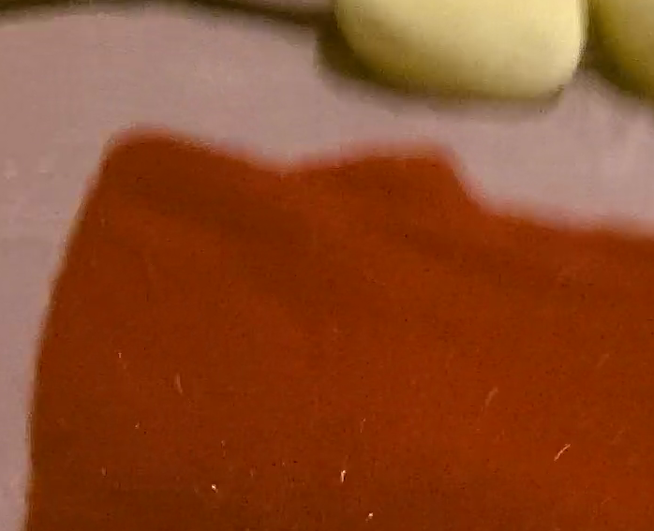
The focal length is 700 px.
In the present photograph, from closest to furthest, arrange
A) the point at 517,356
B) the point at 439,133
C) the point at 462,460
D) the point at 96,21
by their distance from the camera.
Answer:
the point at 462,460
the point at 517,356
the point at 439,133
the point at 96,21

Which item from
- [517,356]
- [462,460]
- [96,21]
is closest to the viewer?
[462,460]

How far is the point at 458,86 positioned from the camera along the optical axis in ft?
1.328

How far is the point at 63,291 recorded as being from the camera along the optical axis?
23.7cm

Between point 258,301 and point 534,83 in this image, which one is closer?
point 258,301

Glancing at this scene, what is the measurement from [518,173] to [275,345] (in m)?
0.194

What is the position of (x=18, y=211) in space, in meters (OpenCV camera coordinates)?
(-0.141, -0.028, 0.297)

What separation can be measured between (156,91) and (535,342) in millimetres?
252

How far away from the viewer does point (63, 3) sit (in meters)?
0.451

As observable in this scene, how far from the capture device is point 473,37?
0.395 m

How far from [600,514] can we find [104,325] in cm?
17.2

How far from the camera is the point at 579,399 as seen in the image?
0.751ft

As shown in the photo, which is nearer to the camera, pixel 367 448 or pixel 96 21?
pixel 367 448

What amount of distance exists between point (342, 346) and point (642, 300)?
135 millimetres

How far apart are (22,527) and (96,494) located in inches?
1.36

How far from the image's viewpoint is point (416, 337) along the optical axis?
240 millimetres

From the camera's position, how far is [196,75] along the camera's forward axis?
1.299ft

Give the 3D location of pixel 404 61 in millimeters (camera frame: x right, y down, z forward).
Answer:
(42, -121, 402)

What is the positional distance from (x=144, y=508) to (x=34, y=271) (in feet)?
0.424

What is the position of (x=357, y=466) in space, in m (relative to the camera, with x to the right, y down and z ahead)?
(0.008, 0.058, 0.197)

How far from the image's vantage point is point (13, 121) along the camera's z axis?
345mm

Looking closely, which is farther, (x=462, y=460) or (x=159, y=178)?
(x=159, y=178)

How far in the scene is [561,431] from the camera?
217 mm
